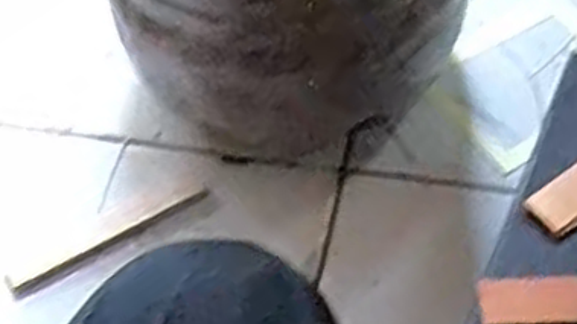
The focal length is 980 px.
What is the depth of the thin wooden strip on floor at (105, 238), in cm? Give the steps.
Opposite edges: (7, 286), (198, 182)
Physical size ≈ 13.9 cm
Apparent size = √((198 - 7)² + (286 - 182)²) = 217 px
Distance = focal length · physical size / apparent size = 980 · 13.9 / 217 = 62.8 cm
